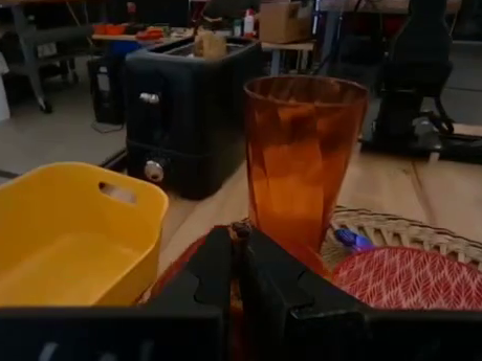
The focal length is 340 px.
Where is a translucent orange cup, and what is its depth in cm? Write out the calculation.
Location: (304, 161)
Edges: (247, 156), (343, 179)
Apparent size = sqrt((343 - 247)^2 + (179 - 156)^2) = 99 px
Actual size ≈ 7.5 cm
Distance from the camera = focal length * actual size / apparent size = 340 * 7.5 / 99 = 25.8 cm
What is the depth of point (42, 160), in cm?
249.2
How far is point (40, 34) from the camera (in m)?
3.332
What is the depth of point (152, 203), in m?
0.293
